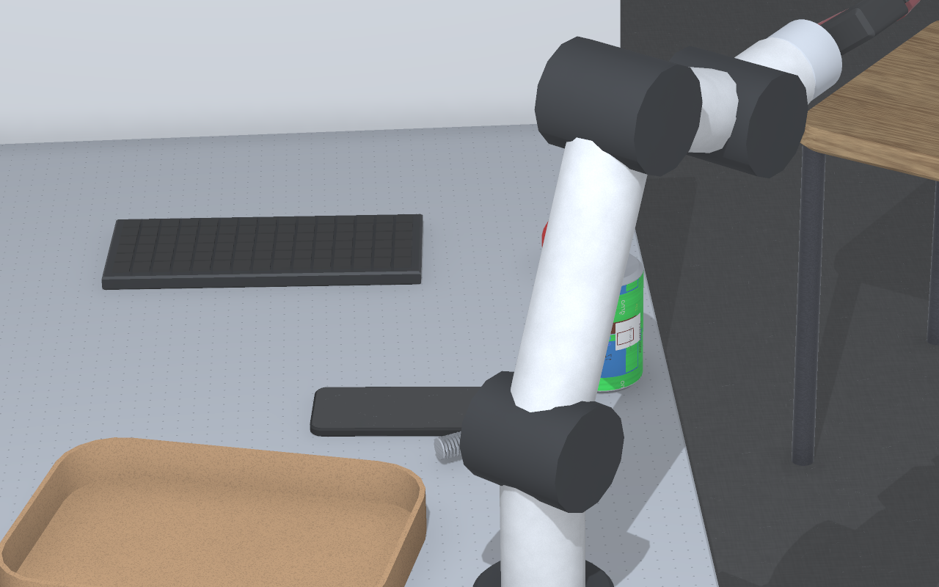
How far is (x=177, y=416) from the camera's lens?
2.548m

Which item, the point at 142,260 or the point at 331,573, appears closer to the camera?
the point at 331,573

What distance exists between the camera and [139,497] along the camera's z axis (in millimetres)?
2420

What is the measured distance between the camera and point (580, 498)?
7.048 feet

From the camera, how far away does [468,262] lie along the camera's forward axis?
280.7cm

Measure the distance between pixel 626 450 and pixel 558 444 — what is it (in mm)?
373

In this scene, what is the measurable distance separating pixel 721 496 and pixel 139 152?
0.938m

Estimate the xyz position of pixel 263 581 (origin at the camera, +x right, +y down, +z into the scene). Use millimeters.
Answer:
(-161, 226, 2301)

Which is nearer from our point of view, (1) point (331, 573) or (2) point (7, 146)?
(1) point (331, 573)

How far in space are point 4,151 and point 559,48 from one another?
1.089 metres

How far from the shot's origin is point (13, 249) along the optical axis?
2.851 m

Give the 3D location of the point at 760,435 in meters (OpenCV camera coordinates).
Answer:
(0.370, 0.181, 3.731)

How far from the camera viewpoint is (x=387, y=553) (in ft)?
7.658

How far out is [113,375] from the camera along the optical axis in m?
2.617

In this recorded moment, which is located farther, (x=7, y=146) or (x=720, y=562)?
(x=720, y=562)

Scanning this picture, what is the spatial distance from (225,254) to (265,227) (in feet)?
0.224

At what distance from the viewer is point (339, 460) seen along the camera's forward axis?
239.6 cm

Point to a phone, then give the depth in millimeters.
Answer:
(389, 411), 2531 millimeters
